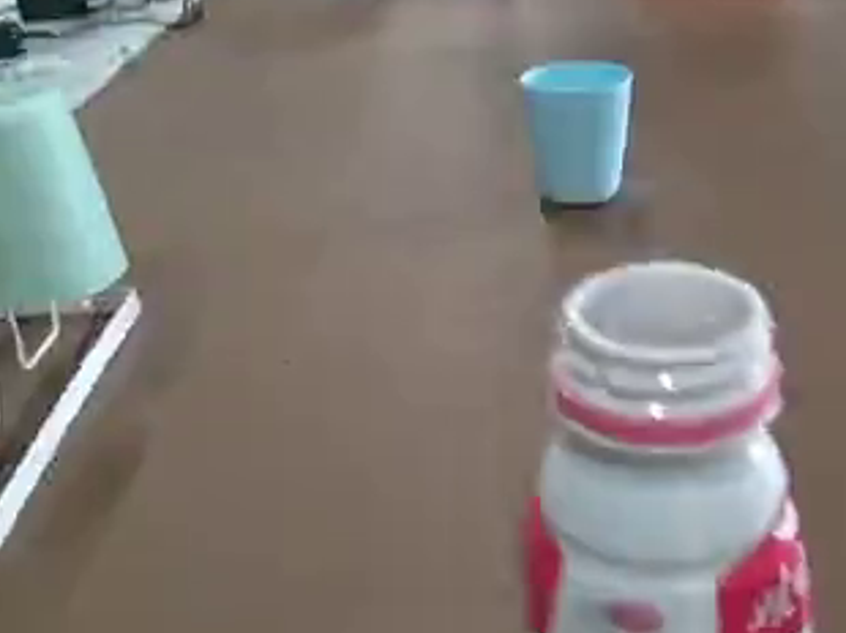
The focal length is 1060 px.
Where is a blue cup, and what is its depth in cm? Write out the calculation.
Location: (579, 102)
Opposite edges: (530, 132), (626, 132)
Size in the image = 626 - 530 = 96 px
True size ≈ 6.5 cm
Depth = focal length × true size / size in the image = 1060 × 6.5 / 96 = 71.8 cm
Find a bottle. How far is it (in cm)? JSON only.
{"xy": [669, 598], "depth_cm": 18.9}
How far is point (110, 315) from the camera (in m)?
0.62
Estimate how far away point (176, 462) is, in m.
0.50
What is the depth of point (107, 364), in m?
0.58
